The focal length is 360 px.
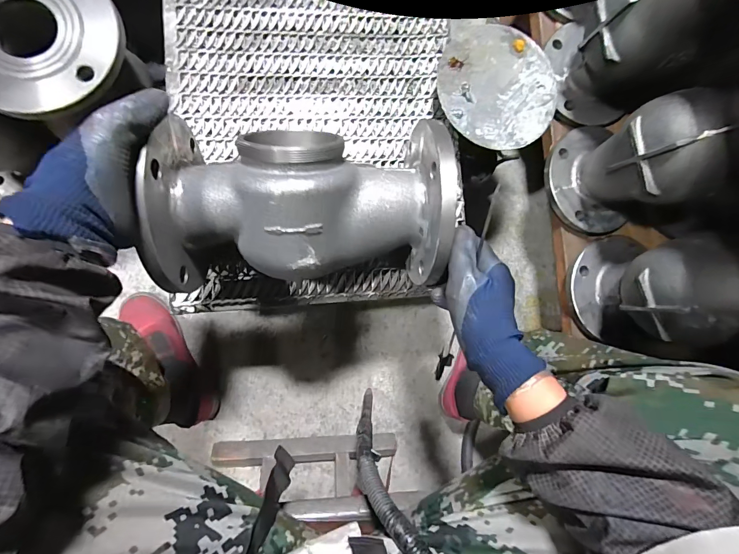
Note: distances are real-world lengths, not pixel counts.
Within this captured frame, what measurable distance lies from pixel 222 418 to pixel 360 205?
501mm

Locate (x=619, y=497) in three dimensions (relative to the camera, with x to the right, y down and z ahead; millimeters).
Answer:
(165, 146, 235)

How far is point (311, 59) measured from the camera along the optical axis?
485mm

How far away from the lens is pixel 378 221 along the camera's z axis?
353 millimetres

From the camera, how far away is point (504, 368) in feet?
0.928

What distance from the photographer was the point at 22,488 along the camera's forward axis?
0.183 metres

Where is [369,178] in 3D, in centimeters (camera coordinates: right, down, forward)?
(0.0, -9.7, 35.2)

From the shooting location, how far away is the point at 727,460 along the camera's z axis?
0.827ft

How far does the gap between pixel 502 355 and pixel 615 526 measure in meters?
0.125

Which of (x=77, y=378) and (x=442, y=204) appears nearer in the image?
(x=77, y=378)

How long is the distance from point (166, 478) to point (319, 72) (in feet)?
1.635

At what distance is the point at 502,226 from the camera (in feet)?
2.371

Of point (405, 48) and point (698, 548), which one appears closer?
point (698, 548)

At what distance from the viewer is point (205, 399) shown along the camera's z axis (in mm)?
617

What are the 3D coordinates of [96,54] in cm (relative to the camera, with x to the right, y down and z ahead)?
(-28.7, -23.4, 37.4)

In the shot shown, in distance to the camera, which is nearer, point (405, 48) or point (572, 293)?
point (405, 48)

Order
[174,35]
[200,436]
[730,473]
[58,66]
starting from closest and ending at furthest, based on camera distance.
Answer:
[730,473] < [58,66] < [174,35] < [200,436]

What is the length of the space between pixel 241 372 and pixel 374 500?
1.169ft

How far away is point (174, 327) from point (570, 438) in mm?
594

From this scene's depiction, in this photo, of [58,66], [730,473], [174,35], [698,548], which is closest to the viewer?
[698,548]

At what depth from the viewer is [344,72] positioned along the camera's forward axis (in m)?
0.491

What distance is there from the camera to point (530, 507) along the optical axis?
31.9 cm

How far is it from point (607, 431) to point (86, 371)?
1.122ft
